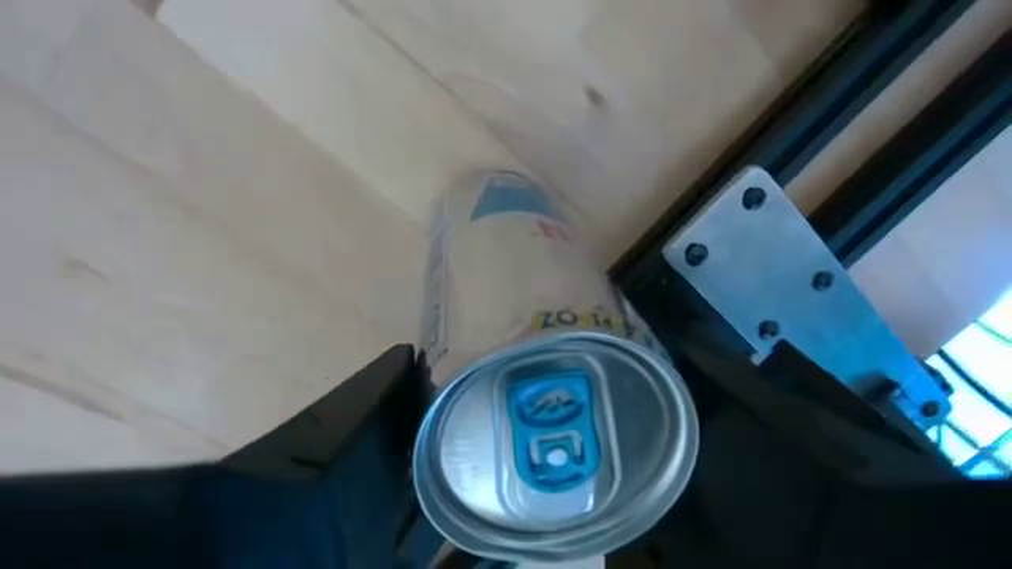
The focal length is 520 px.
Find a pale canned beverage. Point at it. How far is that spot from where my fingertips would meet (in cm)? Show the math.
Where the fingertips would meet: pixel (553, 372), depth ~ 10.9 cm
Pale canned beverage: pixel (557, 444), depth ~ 8.6 cm
Forward = object depth - fingertip depth = 8.6 - 10.9 = -2.3 cm
Right of the fingertips ~ -0.2 cm
Down from the fingertips ~ 0.8 cm
Straight-line distance = sqrt(forward**2 + right**2 + down**2) = sqrt((-2.3)**2 + (-0.2)**2 + 0.8**2) = 2.4 cm
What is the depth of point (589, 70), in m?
0.195
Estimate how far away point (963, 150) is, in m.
0.209
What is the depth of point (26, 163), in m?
0.182
